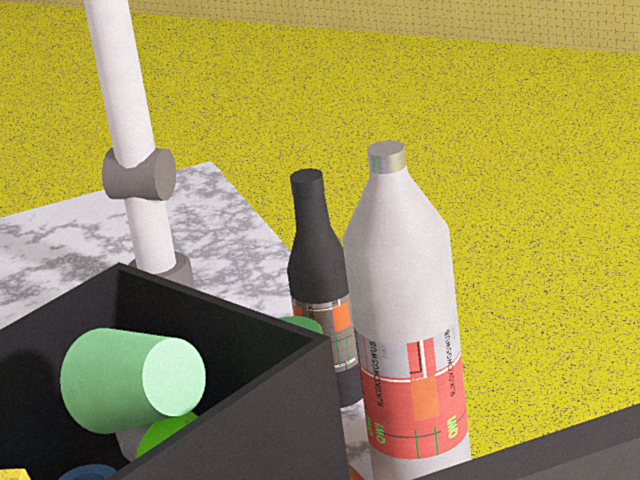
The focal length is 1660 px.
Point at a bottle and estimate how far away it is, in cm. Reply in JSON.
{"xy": [405, 323], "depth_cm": 135.1}
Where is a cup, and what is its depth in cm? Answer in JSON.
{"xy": [129, 379], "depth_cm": 129.6}
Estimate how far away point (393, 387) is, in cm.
138.3
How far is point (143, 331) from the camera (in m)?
1.517
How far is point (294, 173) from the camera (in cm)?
149.8
